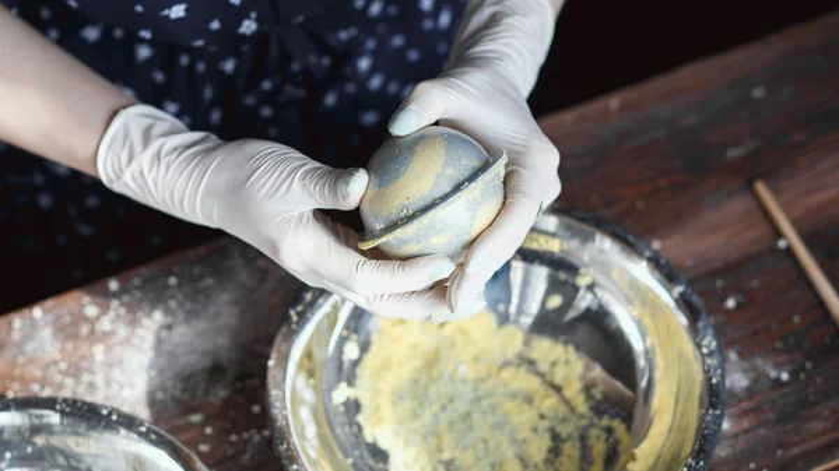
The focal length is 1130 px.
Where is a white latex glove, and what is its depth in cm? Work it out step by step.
Position in the image: (264, 208)
Edge pixels: (108, 127), (443, 298)
Size in pixels = √((443 - 108)² + (298 - 127)²) = 376 px
Real size ≈ 18.2 cm
Depth = focal length · real size / size in pixels = 1130 · 18.2 / 376 = 54.7 cm
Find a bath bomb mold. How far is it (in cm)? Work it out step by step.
Position in the image: (431, 194)
Edge pixels: (358, 243), (505, 154)
Size in pixels = √((505 - 358)² + (243 - 154)²) = 172 px
Real size ≈ 7.5 cm
Depth = focal length · real size / size in pixels = 1130 · 7.5 / 172 = 49.3 cm
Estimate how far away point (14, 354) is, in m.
0.59
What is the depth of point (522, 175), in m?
0.54
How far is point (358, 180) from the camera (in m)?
0.49
